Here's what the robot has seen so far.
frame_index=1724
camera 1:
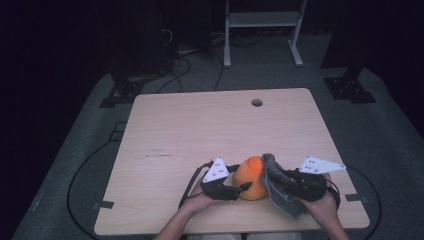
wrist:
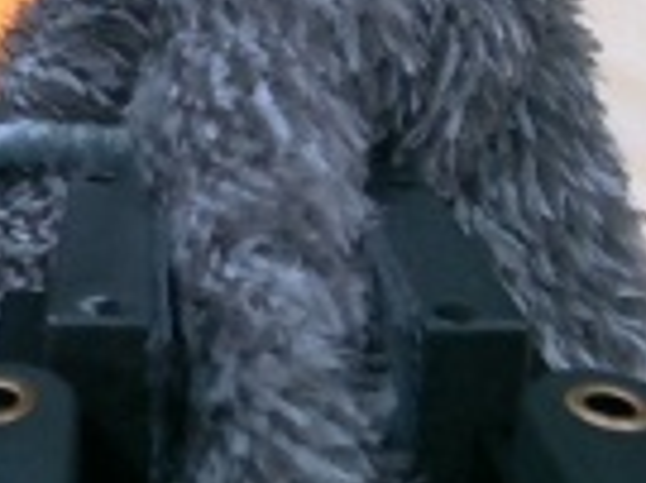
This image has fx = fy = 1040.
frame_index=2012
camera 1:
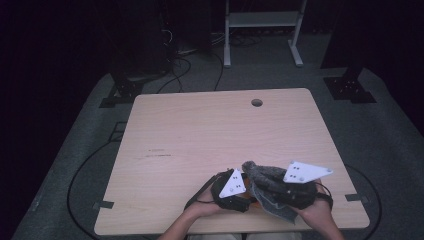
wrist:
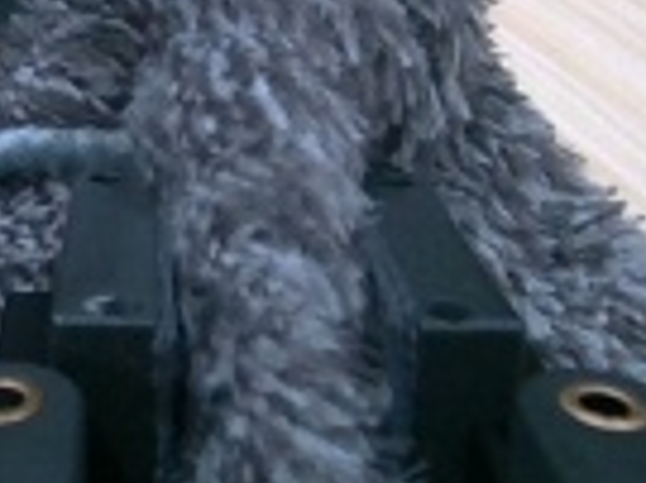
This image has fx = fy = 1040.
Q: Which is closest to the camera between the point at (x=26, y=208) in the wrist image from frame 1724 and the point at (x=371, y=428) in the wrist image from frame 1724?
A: Of the point at (x=26, y=208) in the wrist image from frame 1724 and the point at (x=371, y=428) in the wrist image from frame 1724, the one in front from the camera's view is the point at (x=371, y=428) in the wrist image from frame 1724.
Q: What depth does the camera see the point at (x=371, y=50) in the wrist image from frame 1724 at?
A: The distance between the camera and the point at (x=371, y=50) in the wrist image from frame 1724 comes out to 94 mm.
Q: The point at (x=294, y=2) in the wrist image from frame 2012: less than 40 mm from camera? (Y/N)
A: N
